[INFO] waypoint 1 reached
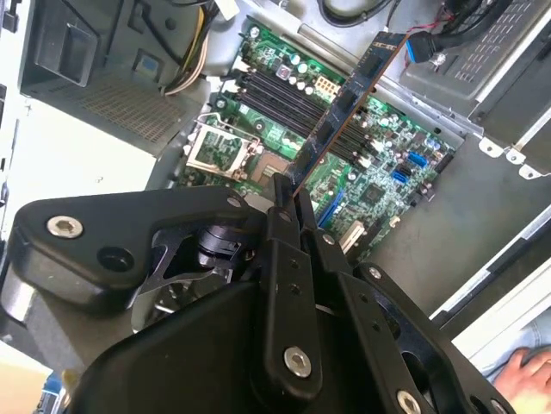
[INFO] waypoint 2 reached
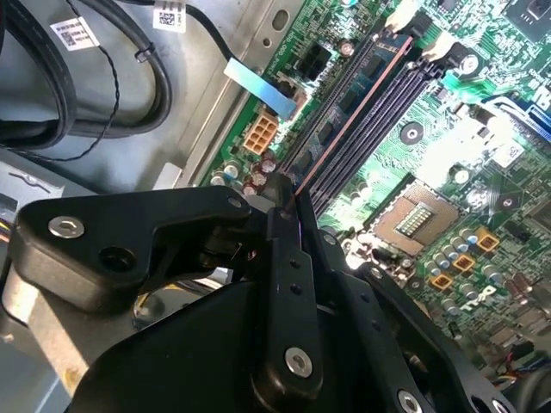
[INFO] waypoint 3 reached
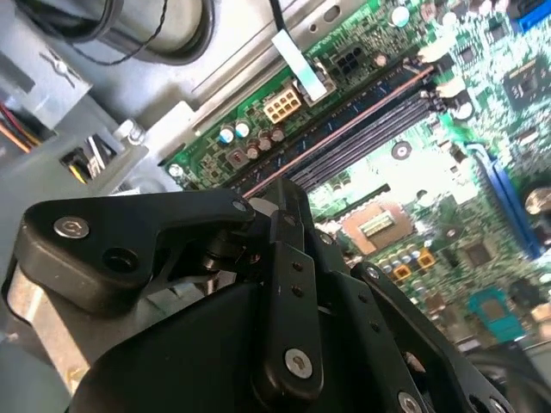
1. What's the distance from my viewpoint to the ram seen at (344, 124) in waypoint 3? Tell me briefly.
About 16.4 centimetres.
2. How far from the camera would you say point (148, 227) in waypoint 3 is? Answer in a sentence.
The depth is 8.1 centimetres.
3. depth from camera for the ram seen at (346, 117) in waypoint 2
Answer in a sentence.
The ram seen at (346, 117) in waypoint 2 sits about 16.7 centimetres away.
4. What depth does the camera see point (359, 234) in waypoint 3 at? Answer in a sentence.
It's roughly 23.4 centimetres from the lens.
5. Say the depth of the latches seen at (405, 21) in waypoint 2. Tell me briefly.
Around 13.6 centimetres.
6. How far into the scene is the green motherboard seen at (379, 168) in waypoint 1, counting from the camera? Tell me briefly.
36.8 centimetres, roughly.
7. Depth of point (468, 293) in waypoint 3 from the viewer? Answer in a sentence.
The depth is 26.5 centimetres.
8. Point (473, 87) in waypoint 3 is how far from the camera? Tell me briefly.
18.5 centimetres.
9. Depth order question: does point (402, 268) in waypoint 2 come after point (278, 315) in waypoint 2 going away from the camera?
yes
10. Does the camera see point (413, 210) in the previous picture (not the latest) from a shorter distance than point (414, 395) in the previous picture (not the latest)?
no
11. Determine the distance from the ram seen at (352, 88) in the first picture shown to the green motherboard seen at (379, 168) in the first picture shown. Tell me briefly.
Around 23.6 centimetres, point to point.
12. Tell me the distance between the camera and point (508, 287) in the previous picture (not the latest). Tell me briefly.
Depth: 22.6 centimetres.
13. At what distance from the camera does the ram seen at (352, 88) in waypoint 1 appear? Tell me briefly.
14.6 centimetres from the camera.
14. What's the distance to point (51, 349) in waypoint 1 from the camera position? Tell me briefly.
About 6.4 centimetres.
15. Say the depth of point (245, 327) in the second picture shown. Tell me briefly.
Depth: 7.4 centimetres.
